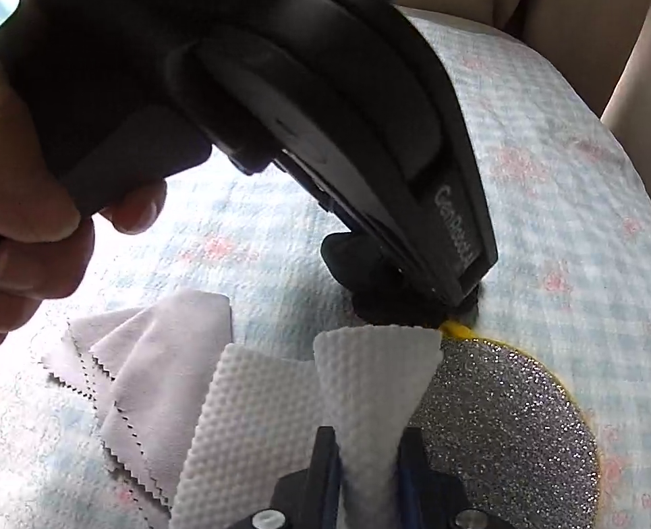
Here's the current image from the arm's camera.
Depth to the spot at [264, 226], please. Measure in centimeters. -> 21.2
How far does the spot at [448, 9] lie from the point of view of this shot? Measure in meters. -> 0.569
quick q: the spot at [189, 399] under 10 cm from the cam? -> No
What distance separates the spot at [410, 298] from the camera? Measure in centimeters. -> 15.4
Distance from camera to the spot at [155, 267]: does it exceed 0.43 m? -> No
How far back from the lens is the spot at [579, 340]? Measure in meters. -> 0.169
